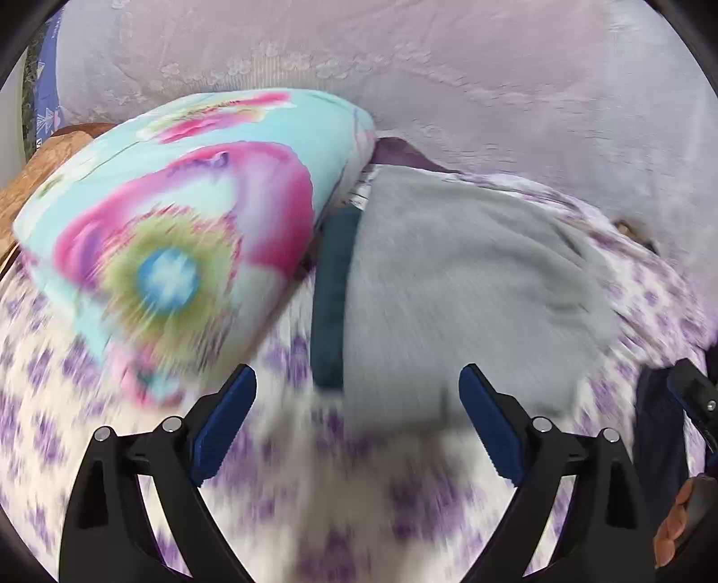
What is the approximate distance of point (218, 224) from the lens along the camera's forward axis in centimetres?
16.0

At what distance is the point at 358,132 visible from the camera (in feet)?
1.100

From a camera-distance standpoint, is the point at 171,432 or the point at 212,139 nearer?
the point at 171,432

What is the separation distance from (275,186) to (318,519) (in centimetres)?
24.6

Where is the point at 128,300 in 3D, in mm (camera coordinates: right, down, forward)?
(-117, 3, 107)

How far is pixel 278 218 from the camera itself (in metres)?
0.205

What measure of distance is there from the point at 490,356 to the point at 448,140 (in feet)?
1.146

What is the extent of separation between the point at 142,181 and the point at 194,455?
179 mm

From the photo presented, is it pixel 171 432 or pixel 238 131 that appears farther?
pixel 238 131

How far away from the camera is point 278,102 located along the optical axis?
261 mm

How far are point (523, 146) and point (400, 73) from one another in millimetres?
210

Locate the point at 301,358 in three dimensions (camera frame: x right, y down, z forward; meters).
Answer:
(-0.042, 0.049, 0.203)

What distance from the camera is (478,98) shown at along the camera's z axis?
11.66 inches

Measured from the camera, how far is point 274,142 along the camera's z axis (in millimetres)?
215

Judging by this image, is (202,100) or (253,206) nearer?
(253,206)

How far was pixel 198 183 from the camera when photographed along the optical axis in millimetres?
155

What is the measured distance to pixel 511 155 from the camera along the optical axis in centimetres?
33.3

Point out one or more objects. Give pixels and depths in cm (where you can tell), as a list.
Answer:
- plump pillow (170, 232): 13.3 cm
- bedsheet (314, 493)
- dark teal strip (334, 295)
- pale lilac embossed quilt (404, 67): 29.3 cm
